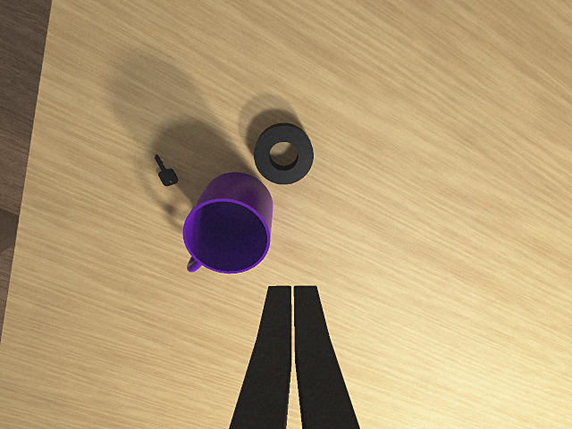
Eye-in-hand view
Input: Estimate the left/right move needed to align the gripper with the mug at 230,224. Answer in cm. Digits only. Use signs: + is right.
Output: -7.7
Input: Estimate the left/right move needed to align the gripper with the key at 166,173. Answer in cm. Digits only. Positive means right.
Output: -14.6
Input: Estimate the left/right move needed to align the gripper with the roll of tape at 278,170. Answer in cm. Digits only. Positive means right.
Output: -1.4
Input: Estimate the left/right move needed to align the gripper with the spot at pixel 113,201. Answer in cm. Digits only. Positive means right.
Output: -21.9
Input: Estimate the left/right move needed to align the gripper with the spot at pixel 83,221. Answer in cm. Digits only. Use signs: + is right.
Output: -26.4
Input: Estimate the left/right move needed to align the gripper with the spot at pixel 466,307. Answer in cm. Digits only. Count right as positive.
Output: 26.5
